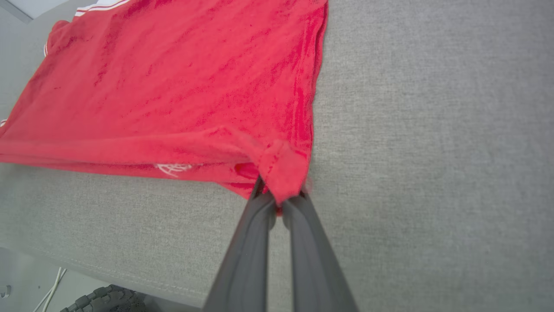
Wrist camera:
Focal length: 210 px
(1) how far apart the garment at pixel x=172, y=86 and pixel x=332, y=183
a) 305 millimeters
b) 183 millimeters
c) 110 millimeters
d) 508 millimeters
Solution: b) 183 millimeters
(2) If you measured straight from pixel x=383, y=122 to pixel x=439, y=127 with a ruler, what would you get?
a) 77 millimeters
b) 150 millimeters
c) 293 millimeters
d) 39 millimeters
Solution: d) 39 millimeters
(3) Are the camera and the garment at pixel x=172, y=86 separated by more than 95 millimeters?
a) Yes
b) No
Solution: a) Yes
(4) Say the depth of pixel x=61, y=229.
a) 67 millimeters
b) 119 millimeters
c) 213 millimeters
Solution: c) 213 millimeters
(5) Compute the depth of pixel x=439, y=127 in camera coordinates.
a) 287 millimeters
b) 152 millimeters
c) 541 millimeters
d) 81 millimeters
Solution: b) 152 millimeters
(6) Nearer to camera: pixel x=51, y=63, or pixel x=383, y=122?
a) pixel x=51, y=63
b) pixel x=383, y=122
Solution: b) pixel x=383, y=122
(7) distance from camera to pixel x=449, y=88?
a) 323 millimeters
b) 158 millimeters
Solution: b) 158 millimeters
(8) Tell me the distance between pixel x=449, y=88 and pixel x=51, y=63.
a) 493 millimeters
b) 267 millimeters
Solution: a) 493 millimeters
